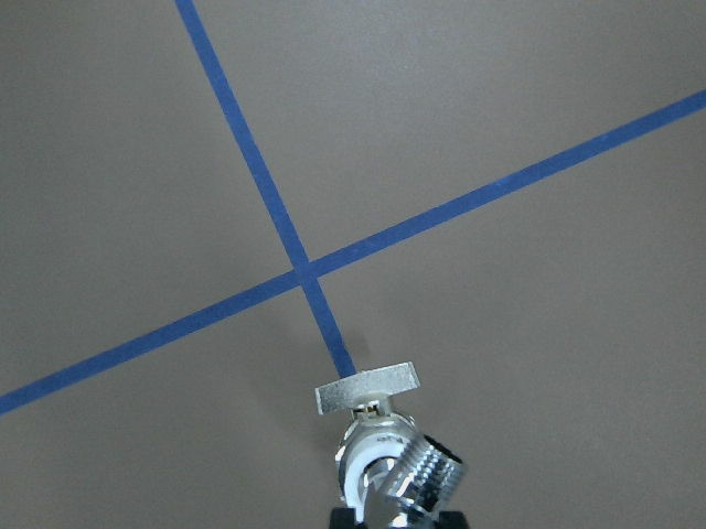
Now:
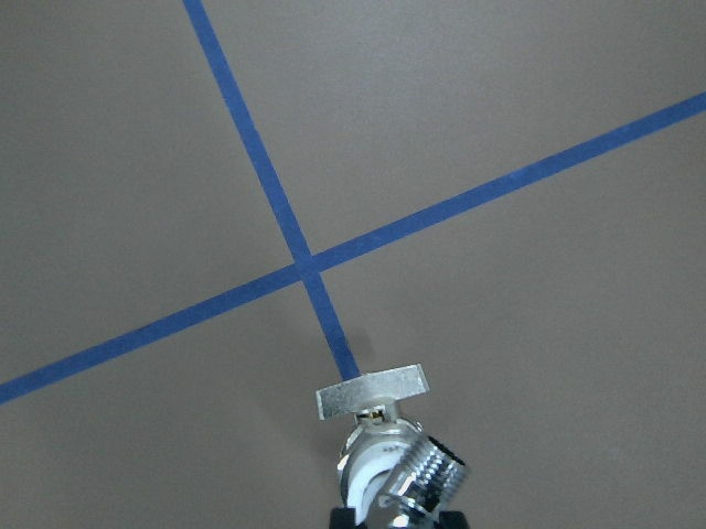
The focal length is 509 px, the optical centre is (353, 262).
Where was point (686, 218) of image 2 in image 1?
[663, 221]
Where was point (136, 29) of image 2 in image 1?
[140, 50]
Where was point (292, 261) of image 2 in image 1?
[291, 268]
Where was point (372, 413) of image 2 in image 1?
[367, 408]
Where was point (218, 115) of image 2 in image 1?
[220, 130]
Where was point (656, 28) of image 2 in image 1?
[633, 41]
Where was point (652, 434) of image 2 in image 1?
[633, 426]
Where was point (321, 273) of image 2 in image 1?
[319, 279]
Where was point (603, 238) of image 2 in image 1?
[585, 241]
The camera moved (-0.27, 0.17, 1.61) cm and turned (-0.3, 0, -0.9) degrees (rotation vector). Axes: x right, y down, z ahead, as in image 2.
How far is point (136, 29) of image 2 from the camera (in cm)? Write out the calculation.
Same point in image 1: (140, 50)
Lens distortion: small
Without the rotation = (140, 50) rotated by (0.3, 0, 0.9) degrees = (143, 44)
Shift in y = 44 - 29 = 15 px
Pixels from centre = 44 - 262 = -218 px
Depth = (focal length · move down - pixels from centre · move ahead) / shift = (509 · 0.17 - (-218) · 1.61) / 15 = (86.53 - (-350.98)) / 15 = 437.51 / 15 = 29.2 cm
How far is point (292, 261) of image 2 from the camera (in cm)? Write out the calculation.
Same point in image 1: (291, 268)
Lens distortion: small
Without the rotation = (291, 268) rotated by (0.3, 0, 0.9) degrees = (291, 264)
Shift in y = 264 - 261 = 3 px, too small to triangulate
Depth by eye ≈ 27.5 cm
